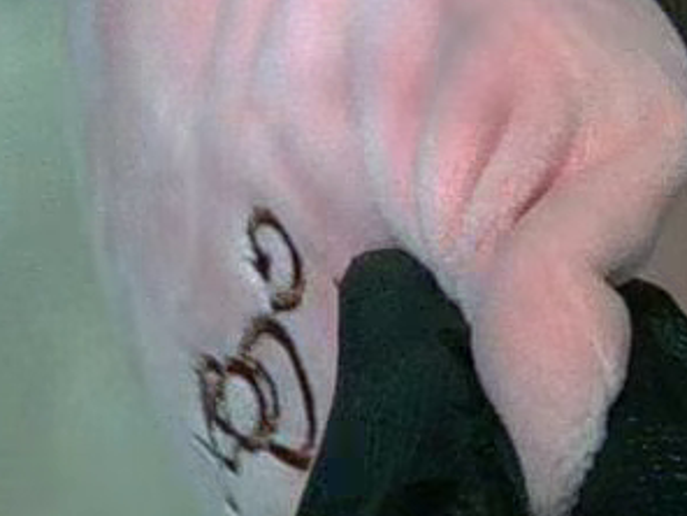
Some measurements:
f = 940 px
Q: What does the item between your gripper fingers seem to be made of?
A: Soft fabric
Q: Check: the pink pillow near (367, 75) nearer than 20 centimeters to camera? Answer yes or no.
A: yes
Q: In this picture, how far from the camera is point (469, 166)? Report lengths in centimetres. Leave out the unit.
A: 8.2
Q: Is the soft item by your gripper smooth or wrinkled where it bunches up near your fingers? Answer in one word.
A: Wrinkled
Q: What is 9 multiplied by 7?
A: It is 63
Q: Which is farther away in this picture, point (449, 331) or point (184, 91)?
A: point (184, 91)
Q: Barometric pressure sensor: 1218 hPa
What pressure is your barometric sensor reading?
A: 1218 hPa
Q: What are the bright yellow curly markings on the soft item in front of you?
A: The curly markings are dark brown, not bright yellow, and look like part of some lettering.
